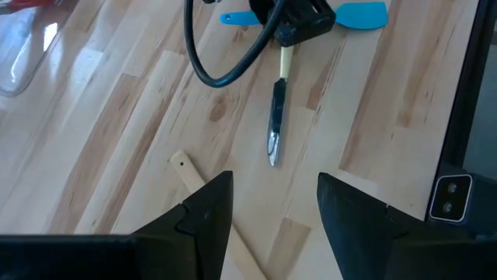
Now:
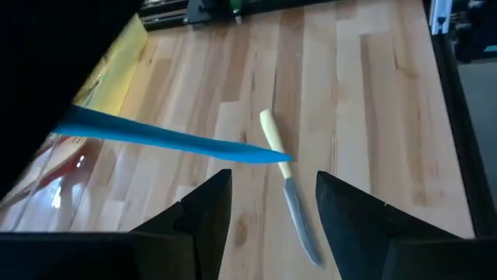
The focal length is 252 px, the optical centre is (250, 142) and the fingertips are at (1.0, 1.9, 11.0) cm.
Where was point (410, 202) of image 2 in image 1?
[394, 120]
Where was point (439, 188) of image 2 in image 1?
[426, 114]
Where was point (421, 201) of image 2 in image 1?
[404, 122]
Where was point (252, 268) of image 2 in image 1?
[222, 143]
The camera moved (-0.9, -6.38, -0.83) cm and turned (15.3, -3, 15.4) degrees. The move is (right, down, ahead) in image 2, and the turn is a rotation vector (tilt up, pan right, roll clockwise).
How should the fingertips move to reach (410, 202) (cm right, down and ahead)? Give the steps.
In image 1: (394, 120)
Lens distortion: small
Without the rotation = (394, 120) rotated by (-15.3, 3, -15.4) degrees = (408, 147)
Parallax in y = 147 - 202 = -55 px
Pixels from centre = 147 - 142 = 5 px
Depth = (focal length * move down - pixels from centre * move ahead) / parallax = (252 * (-6.38) - 5 * (-0.83)) / (-55) = (-1607.76 - (-4.15)) / (-55) = -1603.61 / (-55) = 29.2 cm
Right of the camera: about 18.7 cm
Down from the camera: about 7.1 cm
Offset = (right, down, depth) - fingertips = (18.7, 7.1, 29.2) - (1.0, 1.9, 11.0) = (17.7, 5.2, 18.2) cm
Is that point where the fingertips would close? no
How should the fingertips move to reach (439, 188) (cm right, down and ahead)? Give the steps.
In image 1: (426, 114)
Lens distortion: small
Without the rotation = (426, 114) rotated by (-15.3, 3, -15.4) degrees = (437, 132)
Parallax in y = 132 - 188 = -56 px
Pixels from centre = 132 - 142 = -10 px
Depth = (focal length * move down - pixels from centre * move ahead) / parallax = (252 * (-6.38) - (-10) * (-0.83)) / (-56) = (-1607.76 - 8.3) / (-56) = -1616.06 / (-56) = 28.9 cm
Right of the camera: about 22.0 cm
Down from the camera: about 5.4 cm
Offset = (right, down, depth) - fingertips = (22.0, 5.4, 28.9) - (1.0, 1.9, 11.0) = (21.0, 3.5, 17.9) cm
Is that point where the fingertips would close? no
